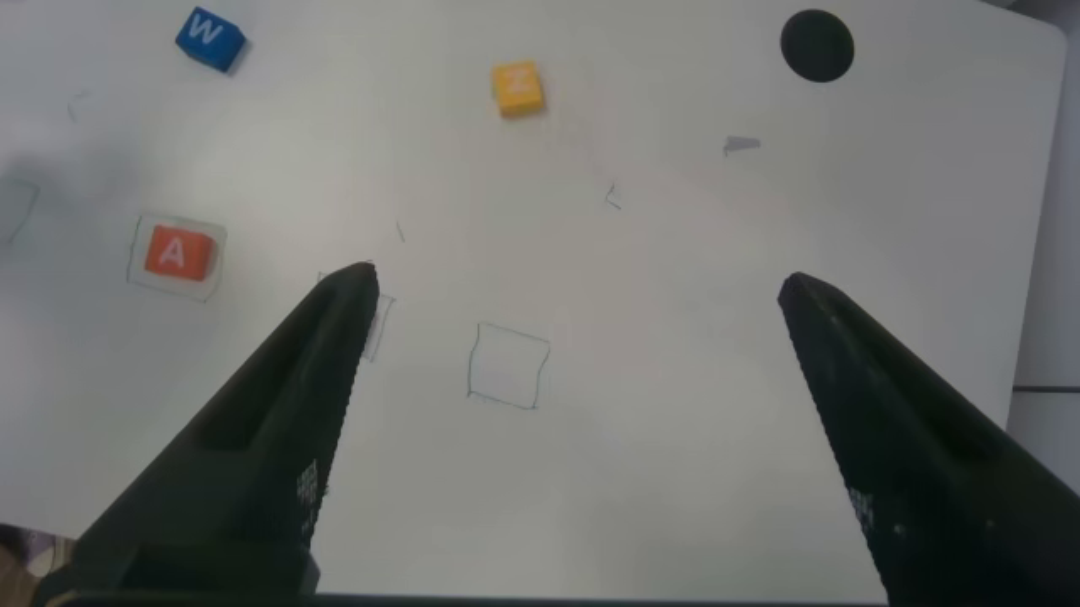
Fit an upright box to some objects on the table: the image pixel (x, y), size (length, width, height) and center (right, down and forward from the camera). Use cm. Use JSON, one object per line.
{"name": "red letter block", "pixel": [172, 252], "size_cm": [3.4, 3.1, 1.5], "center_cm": [-22.8, -3.1, 34.7]}
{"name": "yellow letter block", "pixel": [517, 86], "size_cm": [3.3, 3.1, 1.7], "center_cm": [-1.6, -14.7, 38.0]}

